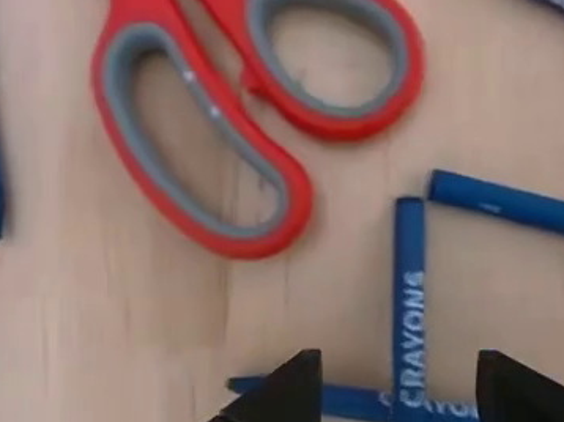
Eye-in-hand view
Query: Is the claim 'the scissors is not on the right side of the photo' correct?
Result: Yes.
Query: To place a caption next to the scissors outside the gap between the scissors and the gripper, should it sit to the right or left of the scissors?
Result: Left.
